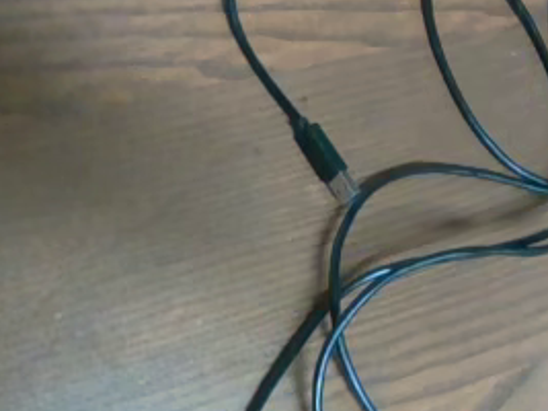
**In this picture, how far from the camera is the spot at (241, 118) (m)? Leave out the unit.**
0.318

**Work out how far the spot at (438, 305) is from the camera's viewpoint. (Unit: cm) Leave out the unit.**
33.1

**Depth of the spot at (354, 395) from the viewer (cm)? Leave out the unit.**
30.3

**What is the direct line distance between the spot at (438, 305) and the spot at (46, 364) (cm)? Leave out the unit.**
18.6

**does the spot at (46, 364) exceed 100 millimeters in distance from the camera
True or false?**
True

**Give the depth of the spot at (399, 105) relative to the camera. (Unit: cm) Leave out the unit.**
35.2

